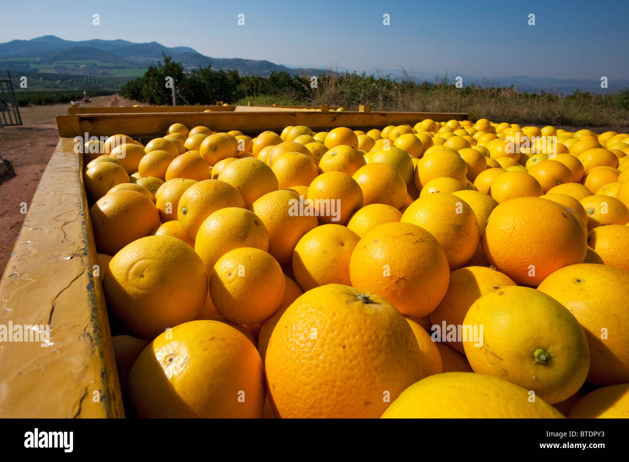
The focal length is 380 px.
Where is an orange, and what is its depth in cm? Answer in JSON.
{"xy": [467, 399], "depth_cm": 16.1}
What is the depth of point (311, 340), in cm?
19.1
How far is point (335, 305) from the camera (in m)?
0.198
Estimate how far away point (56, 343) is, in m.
0.164
